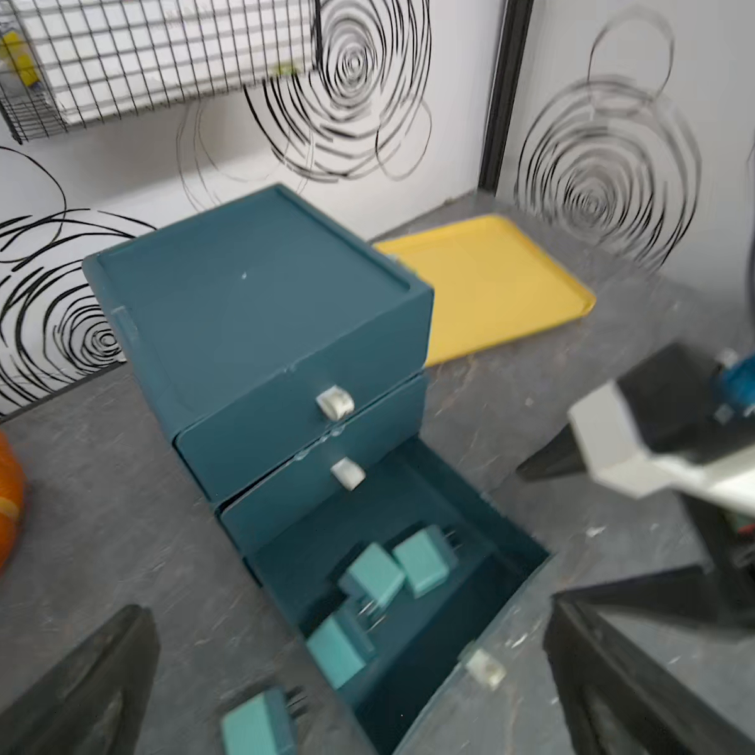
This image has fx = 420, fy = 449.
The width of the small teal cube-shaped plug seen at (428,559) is 4.6 centimeters.
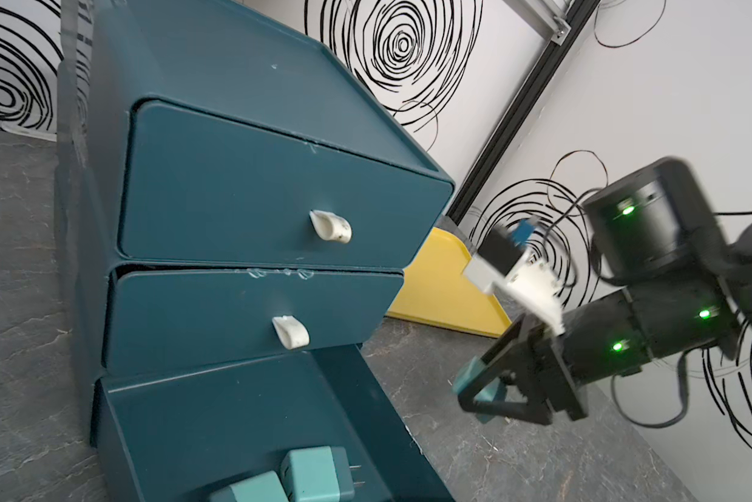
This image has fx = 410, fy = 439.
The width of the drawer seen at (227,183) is 6.9 centimeters.
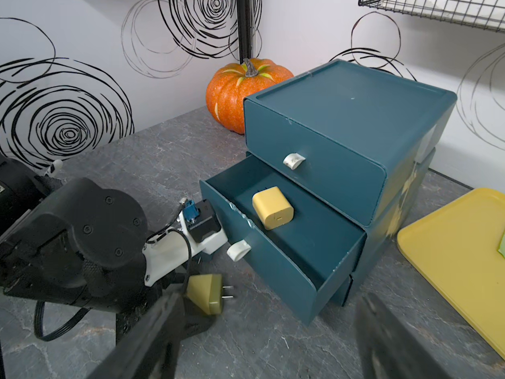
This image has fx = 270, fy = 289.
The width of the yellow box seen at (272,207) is 4.0 centimeters.
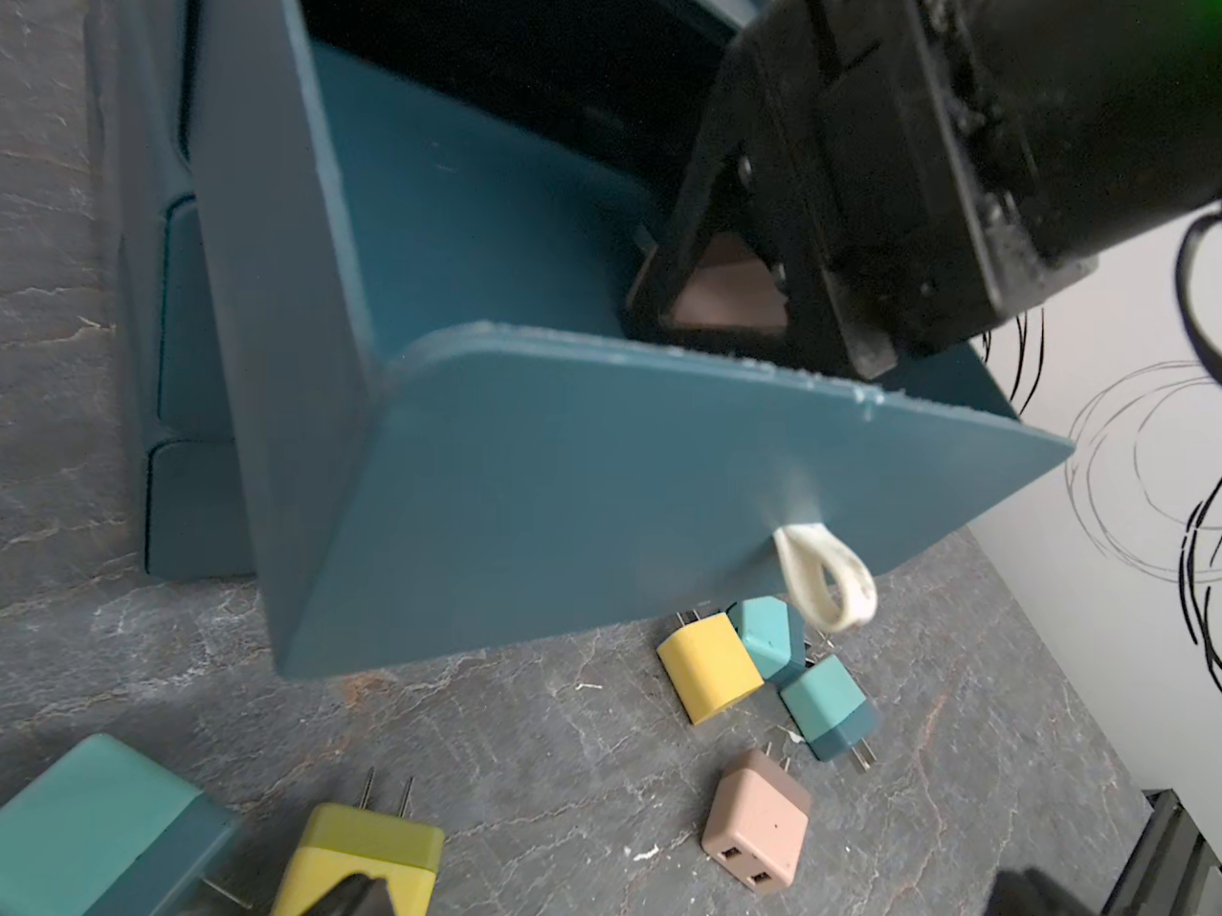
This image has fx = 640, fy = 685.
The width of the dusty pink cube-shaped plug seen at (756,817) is 4.5 centimeters.
